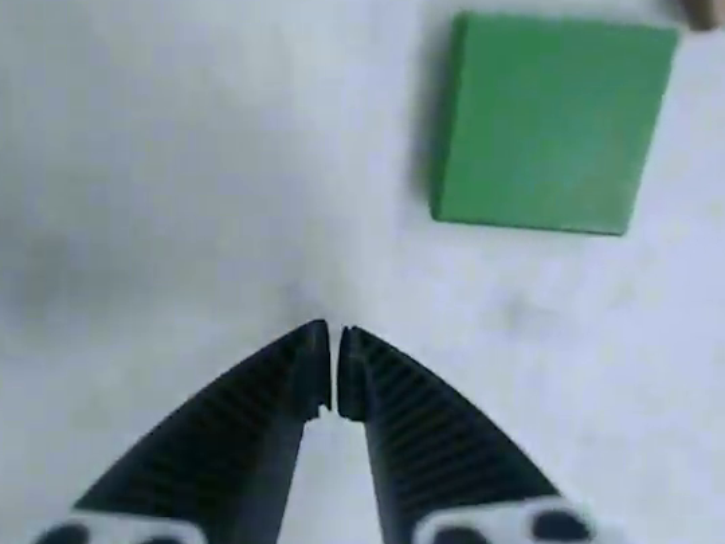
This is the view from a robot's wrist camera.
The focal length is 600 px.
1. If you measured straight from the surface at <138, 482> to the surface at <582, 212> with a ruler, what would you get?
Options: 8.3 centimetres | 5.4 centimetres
8.3 centimetres
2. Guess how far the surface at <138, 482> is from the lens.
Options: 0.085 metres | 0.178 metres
0.085 metres
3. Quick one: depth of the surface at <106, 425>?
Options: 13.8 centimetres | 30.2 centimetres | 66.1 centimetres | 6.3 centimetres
13.8 centimetres
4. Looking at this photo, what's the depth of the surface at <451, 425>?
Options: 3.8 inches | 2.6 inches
3.8 inches
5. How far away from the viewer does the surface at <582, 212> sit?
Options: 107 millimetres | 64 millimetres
107 millimetres
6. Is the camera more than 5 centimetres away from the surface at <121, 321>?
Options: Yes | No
Yes
